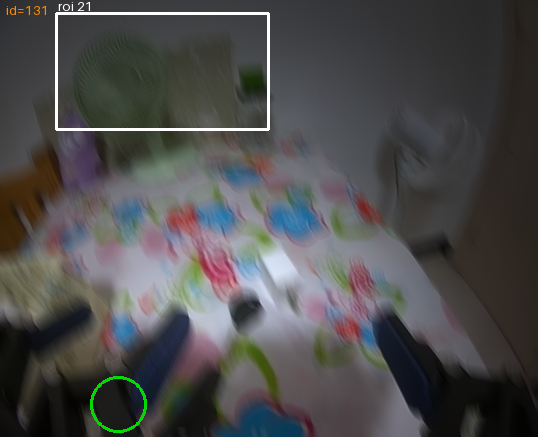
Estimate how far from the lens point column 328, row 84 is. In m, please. 0.617
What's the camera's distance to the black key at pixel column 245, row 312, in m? 0.231
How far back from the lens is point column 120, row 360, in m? 0.067
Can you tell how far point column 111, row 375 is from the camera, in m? 0.060
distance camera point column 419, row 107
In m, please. 0.681
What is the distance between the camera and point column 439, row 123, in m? 0.578
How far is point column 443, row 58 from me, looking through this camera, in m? 0.571
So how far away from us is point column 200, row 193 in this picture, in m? 0.429
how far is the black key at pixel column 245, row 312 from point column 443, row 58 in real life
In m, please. 0.945
